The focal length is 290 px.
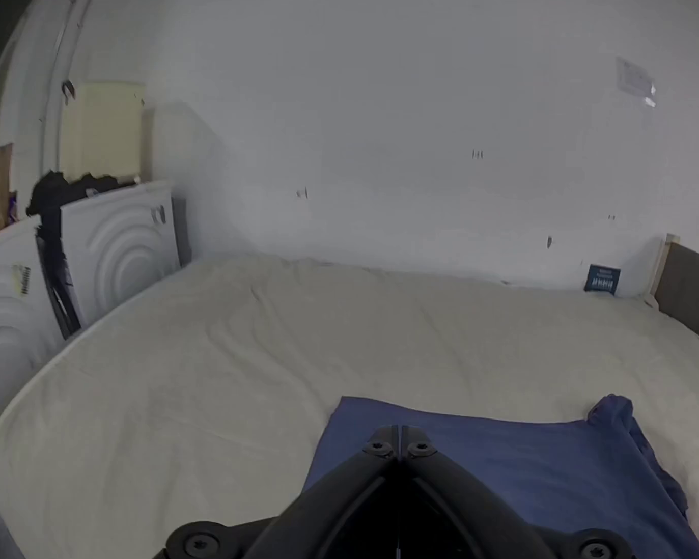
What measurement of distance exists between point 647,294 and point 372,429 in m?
1.316

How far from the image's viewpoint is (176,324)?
0.642 m

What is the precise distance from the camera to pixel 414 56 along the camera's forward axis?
82.7 cm

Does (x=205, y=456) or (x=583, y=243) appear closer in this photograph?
(x=205, y=456)

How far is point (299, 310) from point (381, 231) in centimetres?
49.7

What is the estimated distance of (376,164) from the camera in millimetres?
995

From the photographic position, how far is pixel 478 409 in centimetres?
40.7

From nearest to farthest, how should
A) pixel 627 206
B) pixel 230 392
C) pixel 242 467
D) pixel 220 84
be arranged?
pixel 242 467
pixel 230 392
pixel 627 206
pixel 220 84

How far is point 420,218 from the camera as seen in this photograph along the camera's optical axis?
1021mm

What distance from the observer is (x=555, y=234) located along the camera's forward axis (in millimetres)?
904

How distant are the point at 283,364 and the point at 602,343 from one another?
781 millimetres

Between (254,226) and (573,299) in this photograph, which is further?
(254,226)

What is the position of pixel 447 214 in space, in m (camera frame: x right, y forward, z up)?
(0.346, 0.991, 0.240)

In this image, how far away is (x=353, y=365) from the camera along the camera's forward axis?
0.522 meters

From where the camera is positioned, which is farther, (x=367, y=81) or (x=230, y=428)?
(x=367, y=81)

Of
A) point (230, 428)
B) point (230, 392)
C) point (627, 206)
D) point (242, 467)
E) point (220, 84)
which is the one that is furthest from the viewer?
point (220, 84)

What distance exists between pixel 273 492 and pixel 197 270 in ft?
2.847

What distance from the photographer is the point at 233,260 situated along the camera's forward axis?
1070 mm

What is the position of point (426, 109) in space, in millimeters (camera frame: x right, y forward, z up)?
(245, 886, 605)

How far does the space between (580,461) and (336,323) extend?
561 mm

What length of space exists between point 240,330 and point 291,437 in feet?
1.041

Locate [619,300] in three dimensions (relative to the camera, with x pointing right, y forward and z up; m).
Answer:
(1.063, 0.806, -0.065)

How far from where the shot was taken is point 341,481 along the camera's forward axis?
2.73 inches
